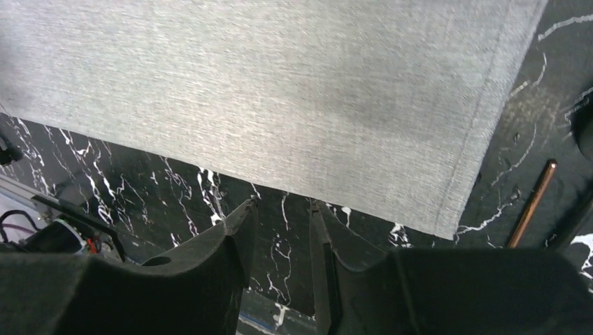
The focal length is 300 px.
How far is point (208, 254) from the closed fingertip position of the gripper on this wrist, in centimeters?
7.1

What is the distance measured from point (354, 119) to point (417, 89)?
0.041 metres

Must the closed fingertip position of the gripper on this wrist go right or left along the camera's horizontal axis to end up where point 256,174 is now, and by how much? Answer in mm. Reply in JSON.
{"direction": "left", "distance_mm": 25}

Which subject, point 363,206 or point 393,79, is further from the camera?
point 363,206

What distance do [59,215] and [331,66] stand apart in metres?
0.534

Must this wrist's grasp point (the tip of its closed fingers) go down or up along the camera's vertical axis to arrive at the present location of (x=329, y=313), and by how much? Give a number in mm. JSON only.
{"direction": "down", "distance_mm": 19}

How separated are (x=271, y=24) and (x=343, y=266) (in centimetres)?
15.9

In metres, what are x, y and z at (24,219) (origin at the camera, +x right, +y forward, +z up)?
(-0.523, 0.574, -0.094)

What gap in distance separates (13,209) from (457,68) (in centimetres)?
80.9

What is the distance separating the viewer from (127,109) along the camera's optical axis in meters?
0.277

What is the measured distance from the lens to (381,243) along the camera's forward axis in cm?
23.9

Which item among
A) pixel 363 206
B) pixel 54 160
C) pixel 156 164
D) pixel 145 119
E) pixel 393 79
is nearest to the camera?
pixel 393 79

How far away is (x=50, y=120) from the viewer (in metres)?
0.353

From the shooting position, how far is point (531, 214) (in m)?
0.177

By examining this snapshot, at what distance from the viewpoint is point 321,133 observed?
0.678 feet

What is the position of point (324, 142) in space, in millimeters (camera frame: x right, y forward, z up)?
(19, 209, 19)

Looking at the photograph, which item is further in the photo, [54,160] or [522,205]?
[54,160]

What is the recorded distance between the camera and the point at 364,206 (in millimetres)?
225

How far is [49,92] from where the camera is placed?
0.322m

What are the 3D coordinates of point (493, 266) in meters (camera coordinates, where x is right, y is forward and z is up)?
(0.022, 0.033, -0.011)

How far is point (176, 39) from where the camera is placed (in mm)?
213

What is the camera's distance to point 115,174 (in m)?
0.359

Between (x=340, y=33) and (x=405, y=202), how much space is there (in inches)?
4.65

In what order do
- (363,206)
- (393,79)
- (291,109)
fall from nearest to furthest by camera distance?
(393,79)
(291,109)
(363,206)

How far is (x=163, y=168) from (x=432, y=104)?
0.257 meters

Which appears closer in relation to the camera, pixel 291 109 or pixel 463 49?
pixel 463 49

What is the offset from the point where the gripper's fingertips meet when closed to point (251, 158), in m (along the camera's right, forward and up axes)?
(-0.028, 0.091, 0.027)
